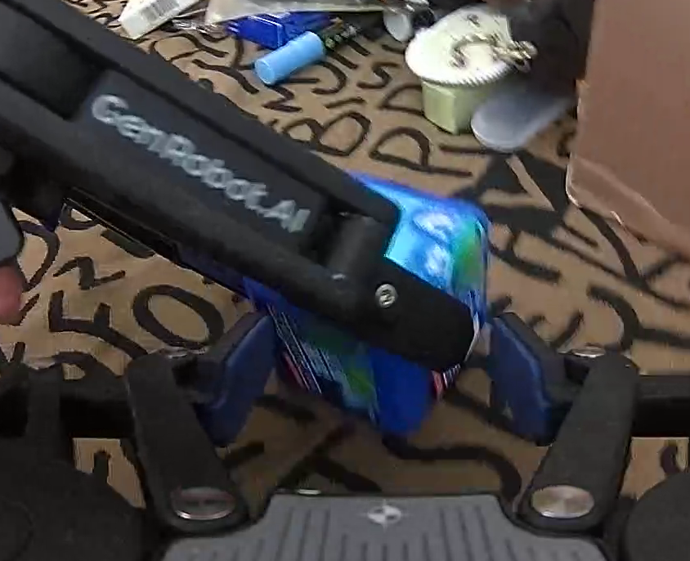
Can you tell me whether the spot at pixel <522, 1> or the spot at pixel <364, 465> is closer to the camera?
The spot at pixel <364, 465>
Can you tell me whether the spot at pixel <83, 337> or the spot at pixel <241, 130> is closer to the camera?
The spot at pixel <241, 130>
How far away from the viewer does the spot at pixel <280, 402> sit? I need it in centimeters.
19.2 centimetres
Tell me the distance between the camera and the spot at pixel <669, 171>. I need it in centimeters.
20.1 centimetres
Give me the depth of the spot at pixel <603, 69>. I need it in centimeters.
19.8 centimetres
